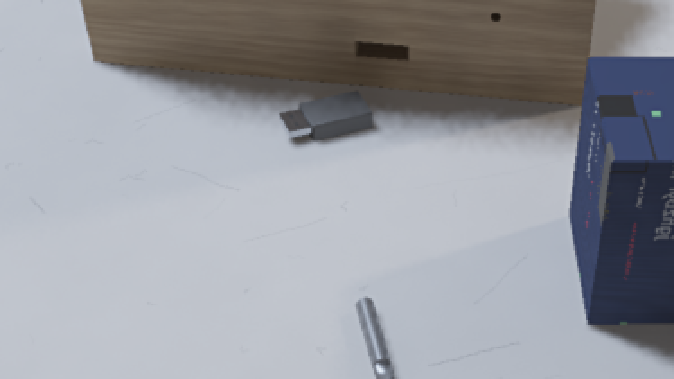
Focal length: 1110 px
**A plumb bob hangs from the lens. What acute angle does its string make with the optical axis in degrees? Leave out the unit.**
52

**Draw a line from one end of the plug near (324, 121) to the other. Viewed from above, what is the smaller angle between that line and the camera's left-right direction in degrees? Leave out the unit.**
19

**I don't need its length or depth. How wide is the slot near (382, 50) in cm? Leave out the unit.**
0.7

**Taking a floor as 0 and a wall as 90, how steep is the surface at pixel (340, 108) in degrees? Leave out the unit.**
1

